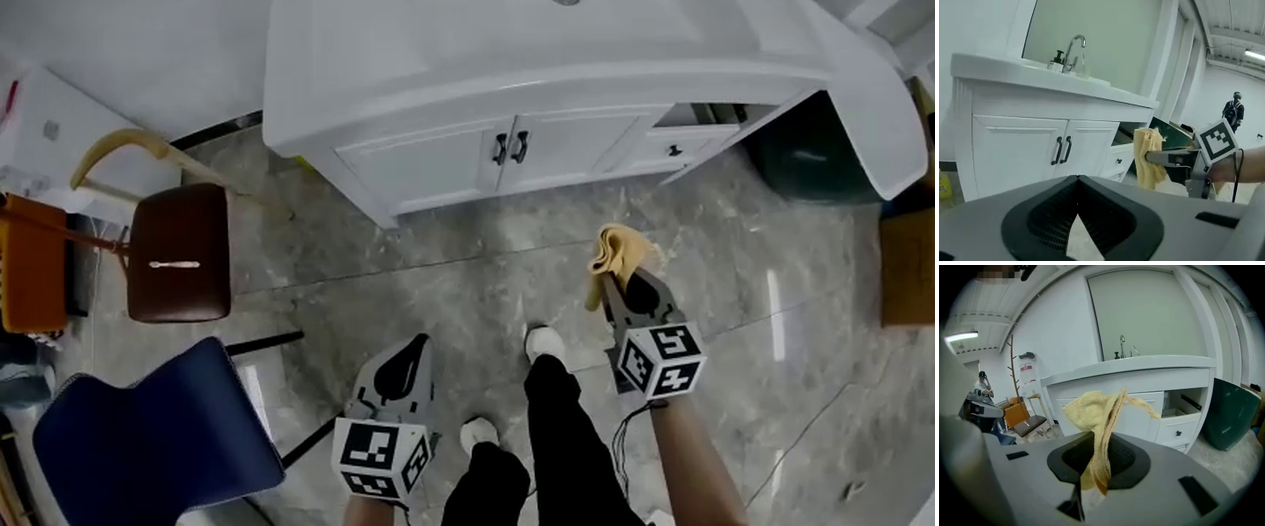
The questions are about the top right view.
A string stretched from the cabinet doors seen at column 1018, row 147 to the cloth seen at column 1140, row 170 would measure 354 millimeters.
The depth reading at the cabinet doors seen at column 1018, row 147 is 360 millimeters.
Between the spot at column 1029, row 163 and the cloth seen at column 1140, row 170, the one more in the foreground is the cloth seen at column 1140, row 170.
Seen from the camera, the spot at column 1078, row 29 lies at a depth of 864 millimeters.
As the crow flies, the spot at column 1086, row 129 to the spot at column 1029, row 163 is 245 millimeters.
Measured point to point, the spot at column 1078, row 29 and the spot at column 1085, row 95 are 817 millimeters apart.
